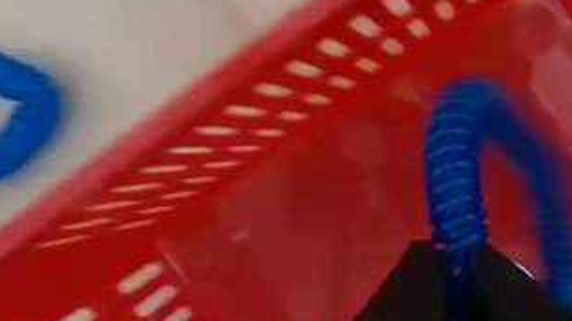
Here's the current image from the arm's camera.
the surface at (92,111) camera distance: 17.7 cm
the surface at (186,77) camera distance: 16.7 cm
the surface at (124,68) camera distance: 17.2 cm
the surface at (351,271) camera distance: 16.1 cm
the surface at (537,36) camera distance: 13.8 cm
the surface at (524,14) camera distance: 13.9 cm
